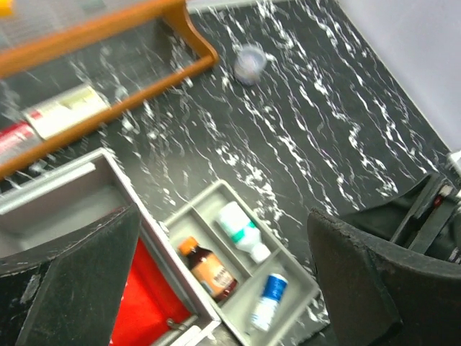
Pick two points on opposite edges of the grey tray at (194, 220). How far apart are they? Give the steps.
Actual size ≈ 23.4 cm
Edge pixels: (190, 202), (290, 326)
Size in pixels = √((290 − 190)² + (326 − 202)²) = 159 px
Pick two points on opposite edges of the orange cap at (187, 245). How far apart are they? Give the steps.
Actual size ≈ 2.7 cm
Edge pixels: (181, 252), (194, 239)
Size in pixels = √((194 − 181)² + (252 − 239)²) = 18 px
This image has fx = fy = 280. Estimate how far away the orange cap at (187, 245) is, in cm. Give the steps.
Depth = focal length × actual size ÷ size in pixels = 280 × 2.7 ÷ 18 = 42.0 cm
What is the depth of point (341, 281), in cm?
10.3
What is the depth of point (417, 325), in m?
0.06
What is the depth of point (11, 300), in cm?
6.1
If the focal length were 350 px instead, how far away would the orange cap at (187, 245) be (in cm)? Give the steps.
Depth = focal length × actual size ÷ size in pixels = 350 × 2.7 ÷ 18 = 52.5 cm
